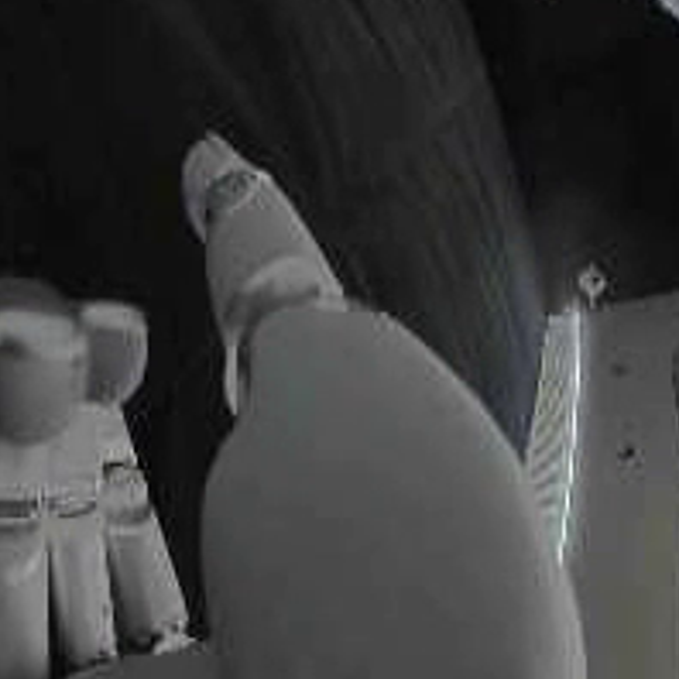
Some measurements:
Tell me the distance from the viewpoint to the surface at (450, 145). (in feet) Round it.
About 6 feet
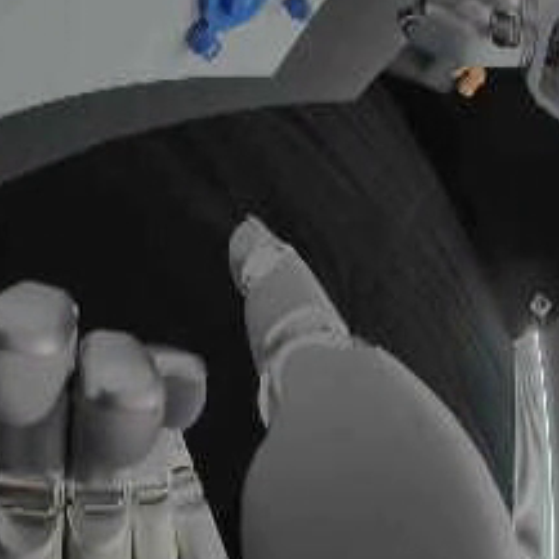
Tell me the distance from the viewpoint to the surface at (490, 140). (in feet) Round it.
About 8 feet
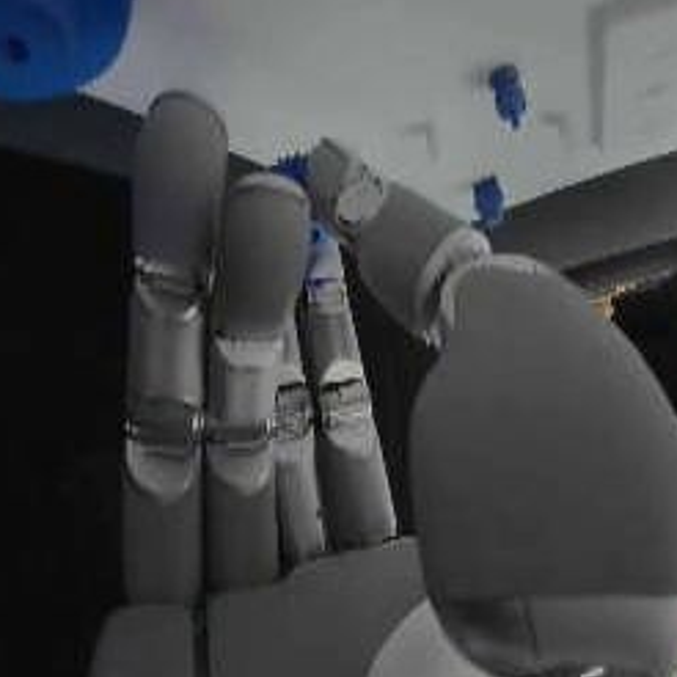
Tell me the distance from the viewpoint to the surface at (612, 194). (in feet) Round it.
About 1 foot
